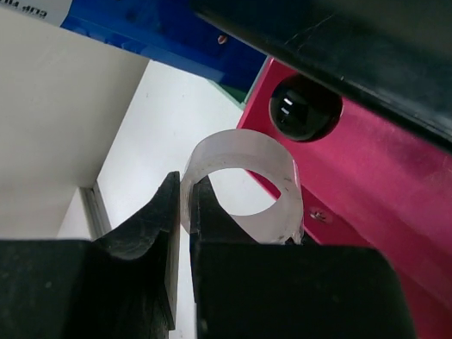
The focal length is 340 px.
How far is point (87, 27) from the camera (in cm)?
21.6
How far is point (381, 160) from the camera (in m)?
0.19
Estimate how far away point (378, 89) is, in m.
0.09
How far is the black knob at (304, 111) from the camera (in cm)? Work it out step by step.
Physical size ~ 2.8 cm
Edge pixels: (272, 95), (334, 126)
Size in pixels = sqrt((334 - 272)**2 + (126 - 95)**2) = 69 px
Distance = focal length * physical size / size in pixels = 340 * 2.8 / 69 = 13.8 cm
